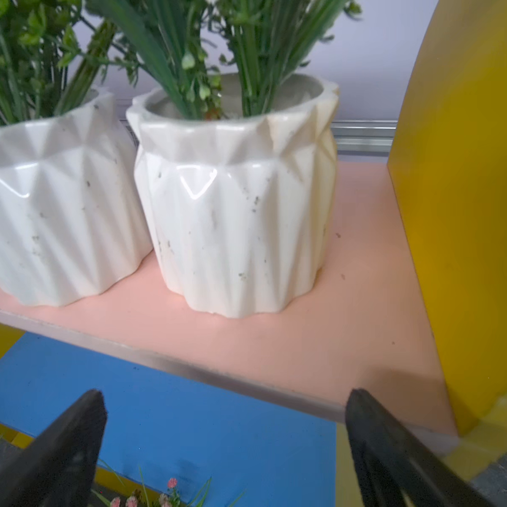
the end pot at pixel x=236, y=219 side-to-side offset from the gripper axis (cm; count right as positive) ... +0.4
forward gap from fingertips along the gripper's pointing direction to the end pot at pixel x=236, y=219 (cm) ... 3.7
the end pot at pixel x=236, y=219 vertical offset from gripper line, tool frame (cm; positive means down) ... -4.9
